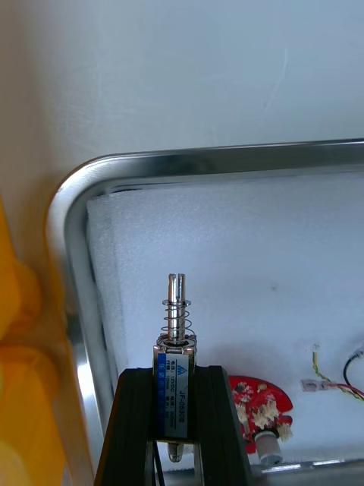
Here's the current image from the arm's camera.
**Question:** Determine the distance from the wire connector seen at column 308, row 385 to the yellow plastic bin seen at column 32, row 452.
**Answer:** 0.182 m or so.

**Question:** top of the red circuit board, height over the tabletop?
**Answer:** It reaches 0.015 m.

